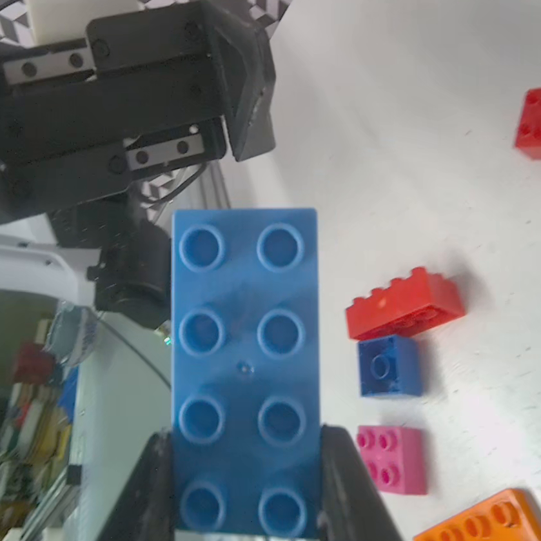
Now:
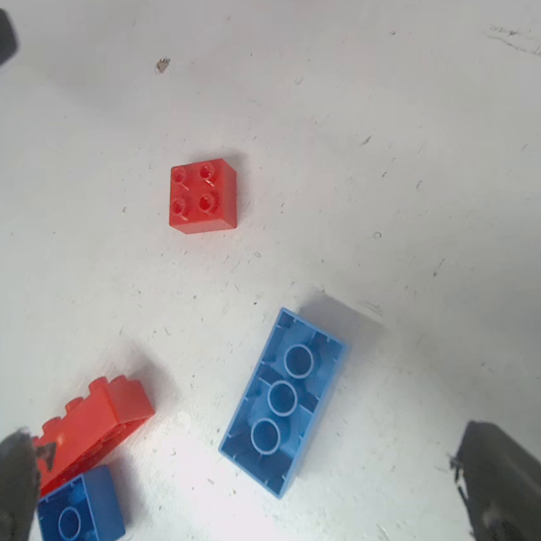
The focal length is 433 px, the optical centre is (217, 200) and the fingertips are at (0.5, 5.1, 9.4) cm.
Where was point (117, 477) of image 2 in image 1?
[423, 354]
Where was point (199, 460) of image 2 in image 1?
[501, 365]
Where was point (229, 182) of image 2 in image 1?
out of view
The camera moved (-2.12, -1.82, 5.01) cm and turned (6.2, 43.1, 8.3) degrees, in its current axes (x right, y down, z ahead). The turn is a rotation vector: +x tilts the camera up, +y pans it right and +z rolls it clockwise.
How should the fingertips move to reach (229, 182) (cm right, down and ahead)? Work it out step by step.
Same point in image 1: out of view, so can't triangulate
Estimated depth ~ 23.0 cm
Right of the camera = (x - centre x) * depth / focal length = (229 - 217) * 23.0 / 433 = 0.6 cm
Down from the camera = (y - centre y) * depth / focal length = (182 - 200) * 23.0 / 433 = -1.0 cm
Offset = (right, down, depth) - fingertips = (0.6, -1.0, 23.0) - (0.5, 5.1, 9.4) = (0.1, -6.1, 13.6) cm
Between the fingers? no
